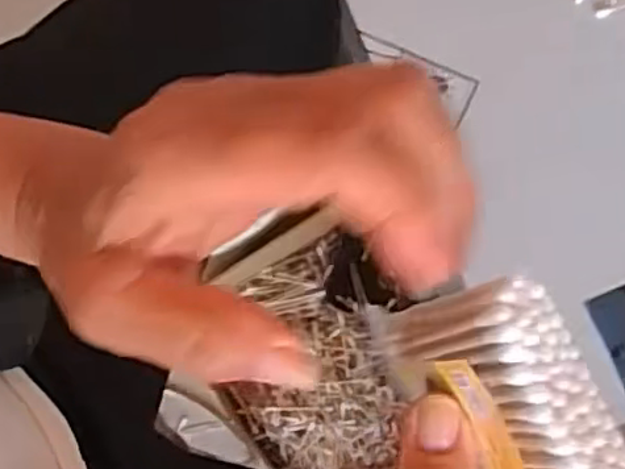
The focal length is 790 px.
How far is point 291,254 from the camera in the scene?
3.045ft

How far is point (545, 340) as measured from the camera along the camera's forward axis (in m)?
0.177

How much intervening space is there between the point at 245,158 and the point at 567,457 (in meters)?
0.100

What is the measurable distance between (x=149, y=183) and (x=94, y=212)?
0.020 metres

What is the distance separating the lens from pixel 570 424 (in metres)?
0.174

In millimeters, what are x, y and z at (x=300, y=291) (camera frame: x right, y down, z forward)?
(-13, 66, 907)

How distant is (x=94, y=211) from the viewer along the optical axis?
0.200 m

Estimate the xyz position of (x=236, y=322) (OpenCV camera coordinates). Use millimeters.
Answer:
(-19, 22, 196)

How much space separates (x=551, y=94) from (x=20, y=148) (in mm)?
367

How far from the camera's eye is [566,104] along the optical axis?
0.515 meters

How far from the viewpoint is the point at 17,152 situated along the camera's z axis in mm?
256

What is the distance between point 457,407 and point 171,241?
87 mm

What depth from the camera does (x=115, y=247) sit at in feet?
0.662

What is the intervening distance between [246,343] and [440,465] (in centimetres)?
6.2

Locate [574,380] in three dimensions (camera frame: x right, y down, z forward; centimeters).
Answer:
(6.0, 3.4, 17.8)

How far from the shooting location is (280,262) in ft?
3.046

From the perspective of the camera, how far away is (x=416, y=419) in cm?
21.4
